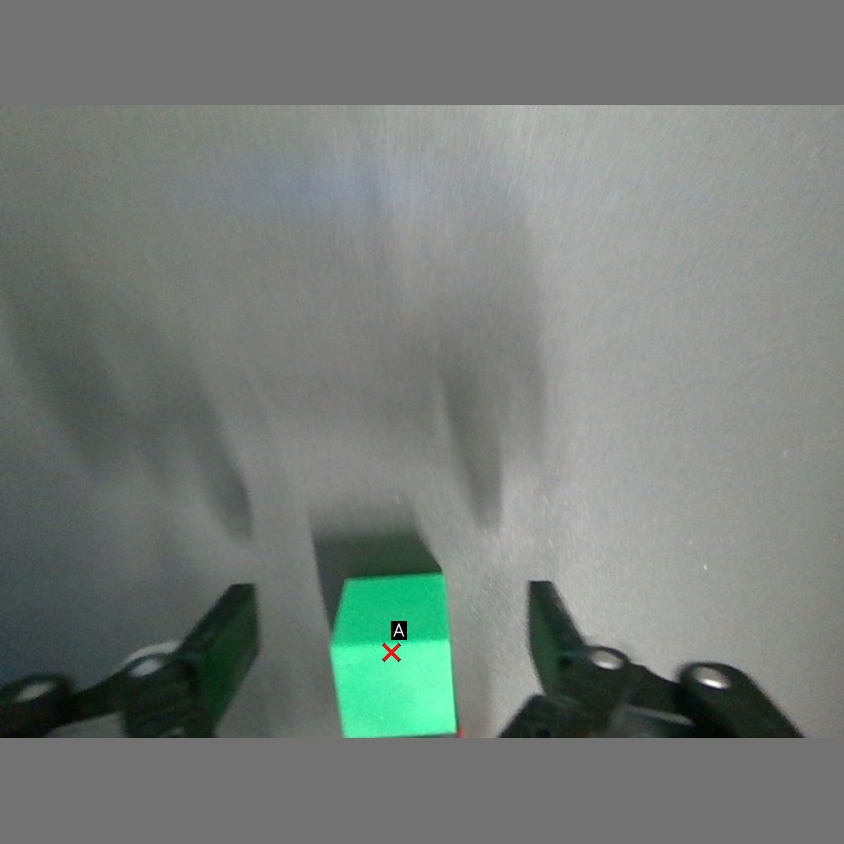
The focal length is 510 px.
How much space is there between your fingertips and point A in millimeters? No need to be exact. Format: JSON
{"estimate_mm": 20}

